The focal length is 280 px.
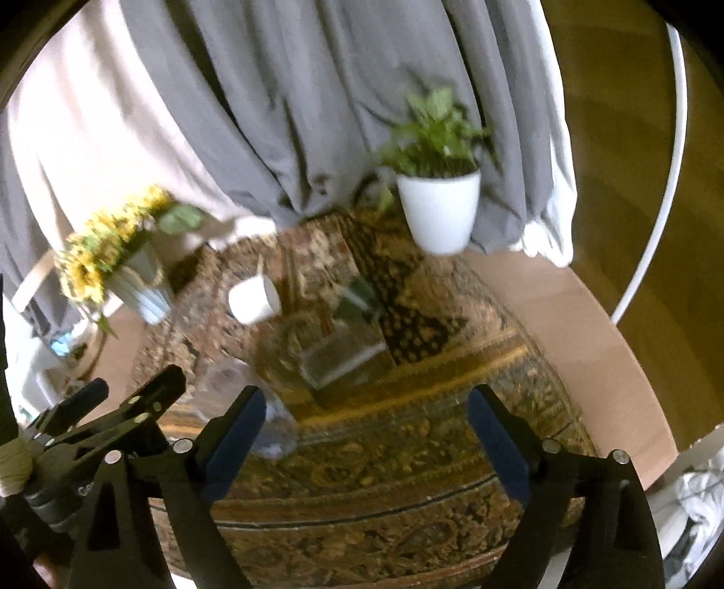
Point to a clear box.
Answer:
(344, 358)

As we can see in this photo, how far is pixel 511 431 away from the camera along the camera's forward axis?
2.95 inches

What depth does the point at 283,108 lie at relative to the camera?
0.383 m

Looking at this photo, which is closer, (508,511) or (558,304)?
(508,511)

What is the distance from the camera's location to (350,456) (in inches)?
10.68

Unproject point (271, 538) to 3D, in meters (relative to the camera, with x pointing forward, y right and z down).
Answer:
(0.208, -0.100, 0.240)

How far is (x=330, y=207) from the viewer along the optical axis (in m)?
0.566

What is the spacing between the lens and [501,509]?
19.9cm

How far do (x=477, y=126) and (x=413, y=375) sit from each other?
0.394 metres

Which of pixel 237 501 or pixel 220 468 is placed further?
pixel 237 501

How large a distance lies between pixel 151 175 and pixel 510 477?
2.139ft

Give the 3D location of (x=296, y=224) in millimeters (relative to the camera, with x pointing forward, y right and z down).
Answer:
(580, -151, -189)

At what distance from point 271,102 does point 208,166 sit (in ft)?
0.705

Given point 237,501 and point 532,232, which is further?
point 532,232

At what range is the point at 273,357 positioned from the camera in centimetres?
38.0

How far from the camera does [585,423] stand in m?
0.232

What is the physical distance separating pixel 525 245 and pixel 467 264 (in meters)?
0.127

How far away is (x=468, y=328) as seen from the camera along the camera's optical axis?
362 millimetres
